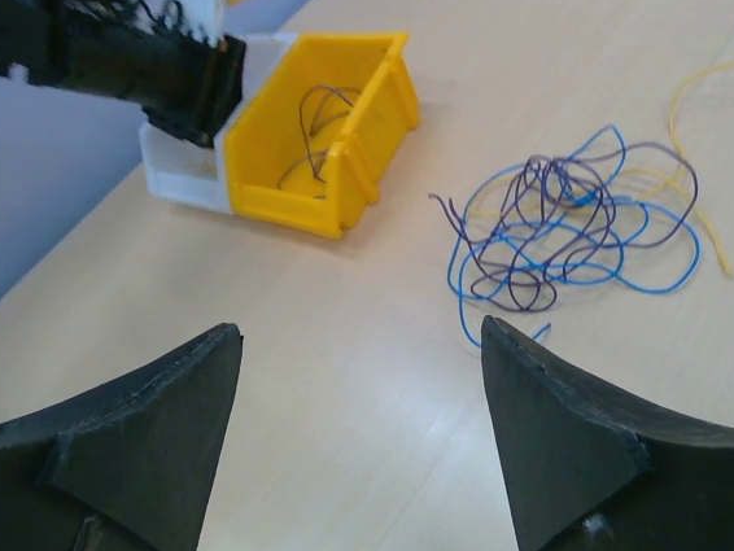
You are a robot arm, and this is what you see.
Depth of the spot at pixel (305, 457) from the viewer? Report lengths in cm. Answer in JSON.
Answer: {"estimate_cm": 34.0}
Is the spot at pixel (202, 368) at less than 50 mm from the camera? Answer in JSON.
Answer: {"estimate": false}
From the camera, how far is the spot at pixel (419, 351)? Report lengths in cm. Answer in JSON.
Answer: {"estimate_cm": 35.1}
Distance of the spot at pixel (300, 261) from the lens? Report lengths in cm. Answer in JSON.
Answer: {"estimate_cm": 43.5}
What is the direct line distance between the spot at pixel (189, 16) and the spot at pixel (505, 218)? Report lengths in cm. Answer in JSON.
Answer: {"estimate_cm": 29.5}
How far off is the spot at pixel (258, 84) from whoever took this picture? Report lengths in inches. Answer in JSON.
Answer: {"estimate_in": 18.2}
